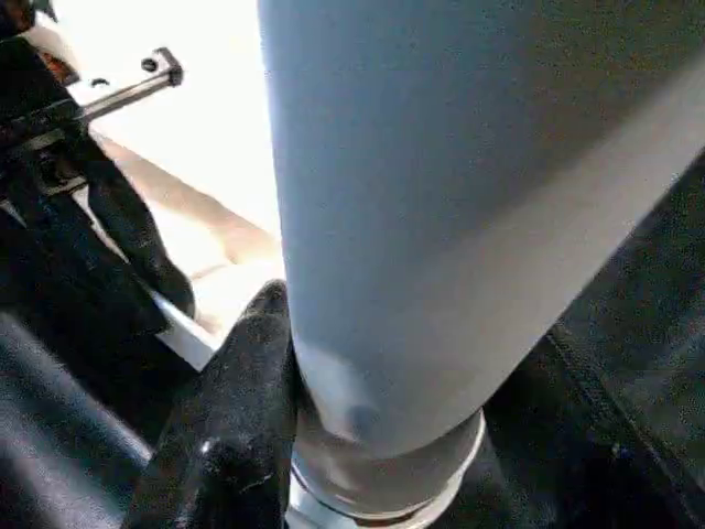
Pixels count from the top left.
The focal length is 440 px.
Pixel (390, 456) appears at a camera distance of 8.8 cm.
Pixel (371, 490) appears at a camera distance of 9.7 cm.
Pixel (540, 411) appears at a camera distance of 7.3 cm.
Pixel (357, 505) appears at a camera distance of 10.1 cm.
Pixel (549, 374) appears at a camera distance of 7.3 cm.
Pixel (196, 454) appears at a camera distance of 5.9 cm.
